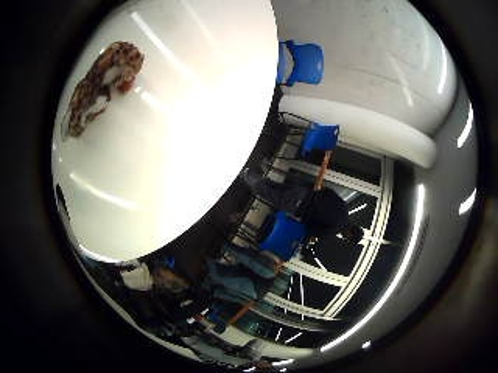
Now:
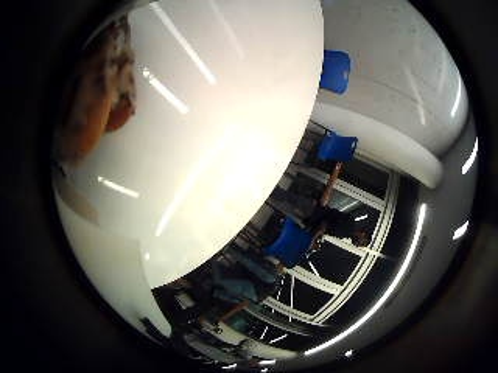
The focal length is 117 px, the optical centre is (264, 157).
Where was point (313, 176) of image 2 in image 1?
[306, 170]
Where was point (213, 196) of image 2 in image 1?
[174, 161]
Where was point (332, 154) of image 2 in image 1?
[316, 143]
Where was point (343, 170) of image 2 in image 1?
[333, 160]
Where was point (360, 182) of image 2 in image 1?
[353, 171]
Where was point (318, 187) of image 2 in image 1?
[310, 180]
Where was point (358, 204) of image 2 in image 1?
[357, 194]
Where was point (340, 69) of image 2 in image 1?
[312, 60]
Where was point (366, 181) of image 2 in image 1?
[359, 169]
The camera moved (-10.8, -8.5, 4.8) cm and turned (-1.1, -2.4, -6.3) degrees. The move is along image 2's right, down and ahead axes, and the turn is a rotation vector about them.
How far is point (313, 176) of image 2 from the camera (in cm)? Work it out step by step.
Match in image 1: (306, 170)
Lens distortion: small
Corrected for the turn = (306, 170) rotated by (1.1, 2.4, 6.3) degrees = (310, 173)
Disparity in x = 310 - 313 = -3 px, too small to triangulate
Depth ≈ 256.3 cm
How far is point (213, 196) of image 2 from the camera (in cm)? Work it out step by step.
Match in image 1: (174, 161)
Lens distortion: too large to triangulate
Depth ≈ 18.7 cm
